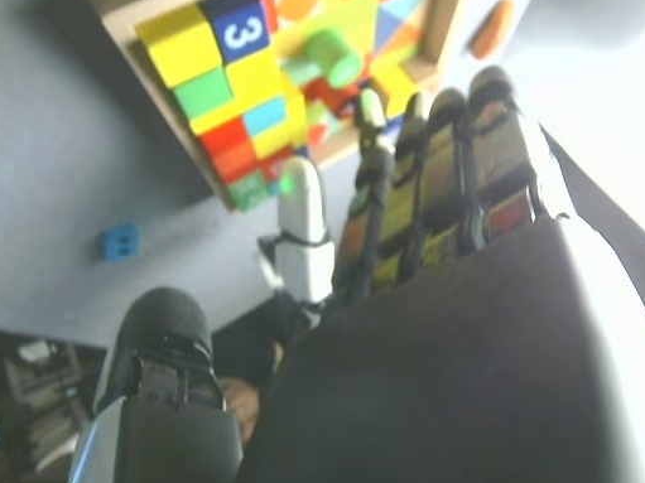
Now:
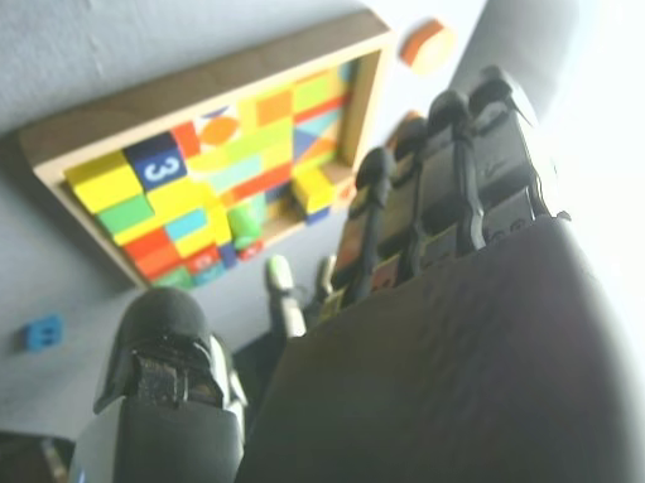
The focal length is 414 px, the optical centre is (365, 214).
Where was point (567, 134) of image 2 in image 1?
out of view
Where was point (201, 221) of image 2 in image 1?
[279, 114]
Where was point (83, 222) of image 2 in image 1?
[158, 103]
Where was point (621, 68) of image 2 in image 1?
out of view
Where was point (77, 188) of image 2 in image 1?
[152, 50]
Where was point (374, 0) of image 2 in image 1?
out of view
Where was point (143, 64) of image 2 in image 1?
out of view
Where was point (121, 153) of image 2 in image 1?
[198, 7]
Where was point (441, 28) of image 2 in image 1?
out of view
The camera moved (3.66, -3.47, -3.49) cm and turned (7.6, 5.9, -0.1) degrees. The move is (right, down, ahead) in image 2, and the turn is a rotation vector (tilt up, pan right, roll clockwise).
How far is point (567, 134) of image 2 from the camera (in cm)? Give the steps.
In image 1: out of view, so can't triangulate
Estimated depth ≈ 46.0 cm
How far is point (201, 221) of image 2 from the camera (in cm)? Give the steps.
In image 1: (279, 114)
Lens distortion: small
Corrected for the turn = (279, 114) rotated by (-7.6, -5.9, 0.1) degrees = (236, 169)
Disparity in y = 169 - 221 = -52 px
Pixels from centre = 169 - 214 = -45 px
Depth = (focal length · move down - pixels from centre · move ahead) / disparity = (414 · (-3.47) - (-45) · (-3.49)) / (-52) = (-1436.58 - 157.05) / (-52) = -1593.63 / (-52) = 30.6 cm
